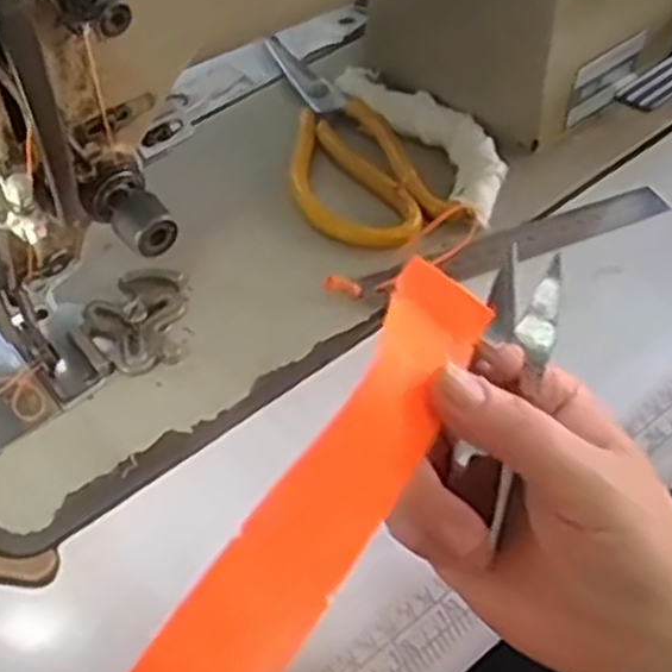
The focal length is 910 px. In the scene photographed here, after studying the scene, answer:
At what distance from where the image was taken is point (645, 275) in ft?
1.53

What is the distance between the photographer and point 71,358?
1.383ft

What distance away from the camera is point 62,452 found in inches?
15.60

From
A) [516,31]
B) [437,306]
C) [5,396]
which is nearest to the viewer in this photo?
[437,306]

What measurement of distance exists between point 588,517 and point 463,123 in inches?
11.45

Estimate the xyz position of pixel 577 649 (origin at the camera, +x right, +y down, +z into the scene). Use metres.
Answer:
(0.071, 0.094, 0.302)

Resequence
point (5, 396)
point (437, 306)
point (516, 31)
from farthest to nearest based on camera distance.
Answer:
point (516, 31)
point (5, 396)
point (437, 306)

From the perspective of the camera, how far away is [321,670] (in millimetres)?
356

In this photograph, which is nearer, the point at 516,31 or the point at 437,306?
the point at 437,306

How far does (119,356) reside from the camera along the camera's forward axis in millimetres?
423

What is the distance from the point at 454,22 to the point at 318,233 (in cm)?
13.7

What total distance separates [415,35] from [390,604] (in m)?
0.31

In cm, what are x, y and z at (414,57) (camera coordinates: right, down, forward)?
(4.5, -16.3, 53.1)

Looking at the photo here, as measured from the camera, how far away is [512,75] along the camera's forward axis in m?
0.50

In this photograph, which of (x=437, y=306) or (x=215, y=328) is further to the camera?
(x=215, y=328)

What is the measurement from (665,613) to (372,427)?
9.8 cm

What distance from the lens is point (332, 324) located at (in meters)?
0.44

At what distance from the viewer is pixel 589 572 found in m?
0.28

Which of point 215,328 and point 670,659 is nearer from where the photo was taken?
point 670,659

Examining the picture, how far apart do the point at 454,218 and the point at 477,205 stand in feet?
0.04

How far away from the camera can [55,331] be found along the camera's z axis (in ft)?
1.41

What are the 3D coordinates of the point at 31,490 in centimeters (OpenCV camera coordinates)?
(-13.1, 6.6, 38.6)

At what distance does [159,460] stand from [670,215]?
28.3 cm
